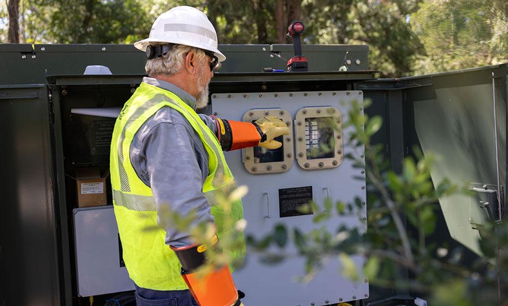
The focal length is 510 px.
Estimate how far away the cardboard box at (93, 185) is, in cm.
287.1
